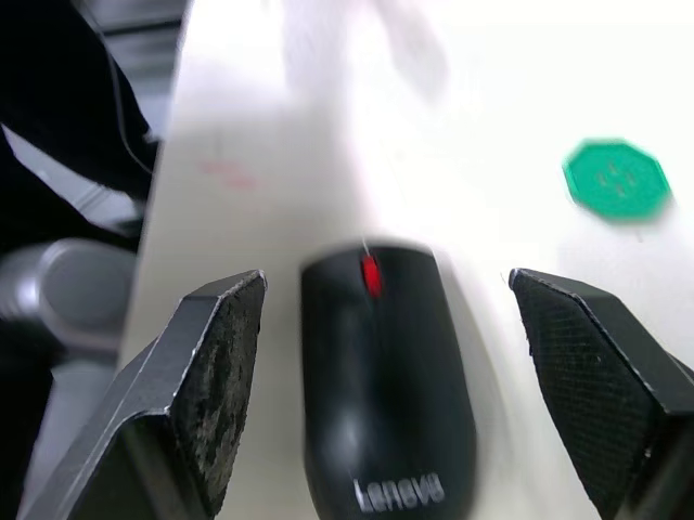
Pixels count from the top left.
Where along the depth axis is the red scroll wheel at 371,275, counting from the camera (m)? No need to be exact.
About 0.16 m.

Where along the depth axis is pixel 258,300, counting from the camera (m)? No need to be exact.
About 0.09 m.

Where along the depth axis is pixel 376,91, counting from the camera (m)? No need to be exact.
About 0.25 m.

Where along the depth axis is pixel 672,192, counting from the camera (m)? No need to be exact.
About 0.20 m.

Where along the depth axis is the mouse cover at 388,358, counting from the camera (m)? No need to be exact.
About 0.15 m.

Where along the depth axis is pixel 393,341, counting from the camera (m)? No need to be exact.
About 0.15 m.

